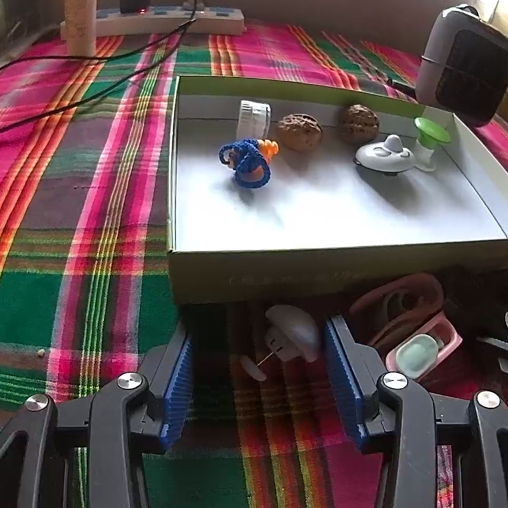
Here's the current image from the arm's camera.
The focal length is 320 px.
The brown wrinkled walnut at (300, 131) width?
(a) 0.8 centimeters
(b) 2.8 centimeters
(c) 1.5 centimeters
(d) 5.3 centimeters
b
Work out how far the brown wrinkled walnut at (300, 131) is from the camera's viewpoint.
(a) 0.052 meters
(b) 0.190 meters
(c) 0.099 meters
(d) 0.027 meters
b
